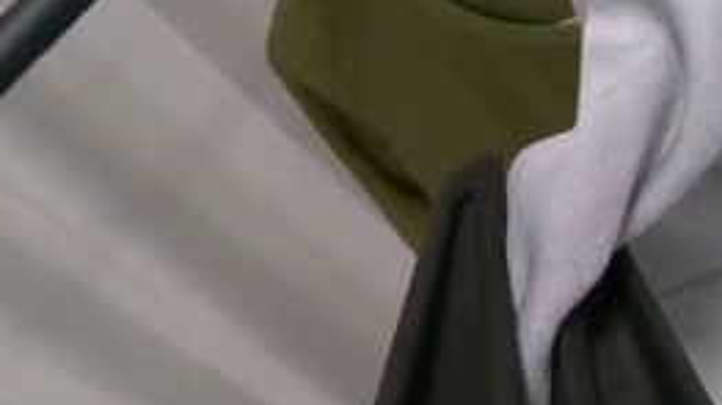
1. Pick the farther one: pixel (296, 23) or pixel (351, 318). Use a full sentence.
Of pixel (296, 23) and pixel (351, 318), the more remote from the camera is pixel (351, 318).
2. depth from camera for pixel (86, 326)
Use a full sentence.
The distance from the camera to pixel (86, 326) is 1120 millimeters.
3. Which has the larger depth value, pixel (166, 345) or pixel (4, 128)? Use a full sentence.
Of pixel (166, 345) and pixel (4, 128), the one farther from the camera is pixel (166, 345).
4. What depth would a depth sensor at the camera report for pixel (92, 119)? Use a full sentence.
The range from the camera to pixel (92, 119) is 1053 millimeters.
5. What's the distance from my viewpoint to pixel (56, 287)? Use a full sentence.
Pixel (56, 287) has a depth from the camera of 1090 millimeters.
